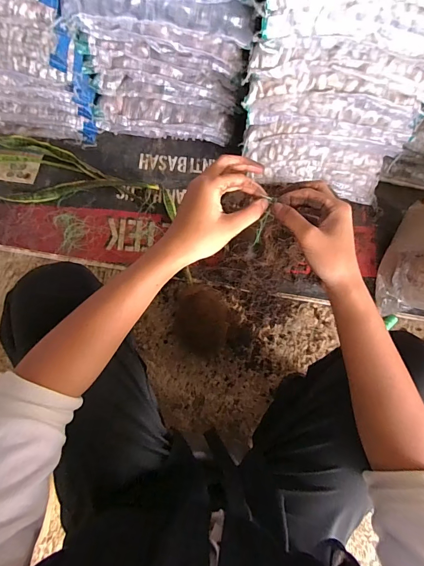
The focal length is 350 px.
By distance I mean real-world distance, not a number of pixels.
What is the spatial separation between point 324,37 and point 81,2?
1.303ft

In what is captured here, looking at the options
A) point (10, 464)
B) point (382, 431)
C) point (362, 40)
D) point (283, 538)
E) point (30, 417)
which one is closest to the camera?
point (10, 464)

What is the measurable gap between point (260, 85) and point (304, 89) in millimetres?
82

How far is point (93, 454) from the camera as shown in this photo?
1.393 feet

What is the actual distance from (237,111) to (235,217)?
1.851ft

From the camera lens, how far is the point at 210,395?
2.464 feet

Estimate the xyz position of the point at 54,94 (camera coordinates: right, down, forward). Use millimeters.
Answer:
(-323, -388, 727)

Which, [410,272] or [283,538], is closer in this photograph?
[283,538]

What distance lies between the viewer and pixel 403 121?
659 millimetres

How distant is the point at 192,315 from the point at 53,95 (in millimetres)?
541

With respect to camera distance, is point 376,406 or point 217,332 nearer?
point 376,406

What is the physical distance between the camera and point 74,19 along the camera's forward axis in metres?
0.604

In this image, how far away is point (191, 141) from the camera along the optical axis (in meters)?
0.893

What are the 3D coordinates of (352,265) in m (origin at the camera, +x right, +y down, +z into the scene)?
(0.140, -0.017, 0.344)

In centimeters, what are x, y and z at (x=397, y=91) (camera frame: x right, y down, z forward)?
(32.9, -33.8, 61.9)

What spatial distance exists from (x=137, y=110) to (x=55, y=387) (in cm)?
70.1

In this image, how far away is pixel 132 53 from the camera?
2.297 feet

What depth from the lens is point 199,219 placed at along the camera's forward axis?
344mm

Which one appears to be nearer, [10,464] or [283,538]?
[10,464]

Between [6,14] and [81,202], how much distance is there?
35.2cm

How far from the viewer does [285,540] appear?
16.53 inches

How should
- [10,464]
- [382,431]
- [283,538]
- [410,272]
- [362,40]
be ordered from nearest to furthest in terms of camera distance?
[10,464]
[382,431]
[283,538]
[362,40]
[410,272]

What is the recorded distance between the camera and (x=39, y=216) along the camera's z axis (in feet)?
2.680
